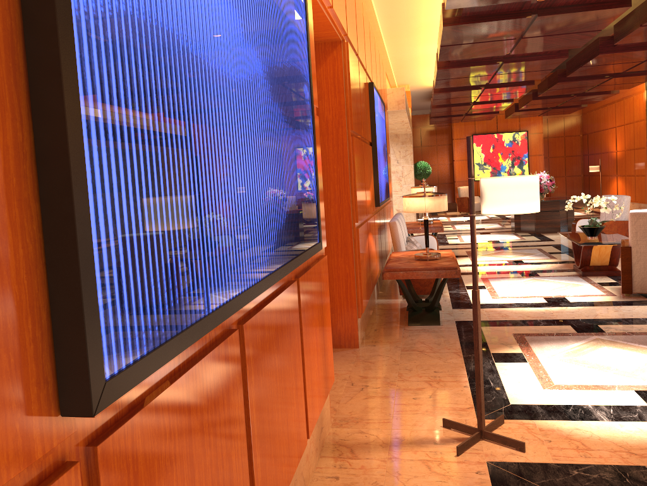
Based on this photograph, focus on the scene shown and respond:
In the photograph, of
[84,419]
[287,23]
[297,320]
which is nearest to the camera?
[84,419]

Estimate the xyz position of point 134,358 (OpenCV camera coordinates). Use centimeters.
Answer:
(-34, 24, 99)

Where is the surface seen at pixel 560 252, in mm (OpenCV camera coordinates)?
(4070, 554, 9630)

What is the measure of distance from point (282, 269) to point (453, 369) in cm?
265

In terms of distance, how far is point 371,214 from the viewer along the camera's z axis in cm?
632

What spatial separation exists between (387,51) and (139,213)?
38.6ft

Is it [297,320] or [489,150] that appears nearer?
[297,320]

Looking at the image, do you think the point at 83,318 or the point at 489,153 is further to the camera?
the point at 489,153

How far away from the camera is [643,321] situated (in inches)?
204

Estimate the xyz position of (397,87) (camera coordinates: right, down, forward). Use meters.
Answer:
(2.17, -3.93, 16.49)

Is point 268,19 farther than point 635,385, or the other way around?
point 635,385

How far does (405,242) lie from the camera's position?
7.31 m

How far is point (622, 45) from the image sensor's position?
9162 millimetres

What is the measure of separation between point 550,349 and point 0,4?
4600 millimetres

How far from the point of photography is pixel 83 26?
890 millimetres

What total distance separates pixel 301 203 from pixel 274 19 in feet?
2.46

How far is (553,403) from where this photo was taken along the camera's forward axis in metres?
3.50

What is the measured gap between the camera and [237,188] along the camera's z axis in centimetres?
159

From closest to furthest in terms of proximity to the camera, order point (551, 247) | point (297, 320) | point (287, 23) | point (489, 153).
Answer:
1. point (287, 23)
2. point (297, 320)
3. point (551, 247)
4. point (489, 153)

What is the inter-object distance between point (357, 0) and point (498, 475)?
460cm

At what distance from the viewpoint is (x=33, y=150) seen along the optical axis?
0.84 m

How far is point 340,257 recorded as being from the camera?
4854 millimetres

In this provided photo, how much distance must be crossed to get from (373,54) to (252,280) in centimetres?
638
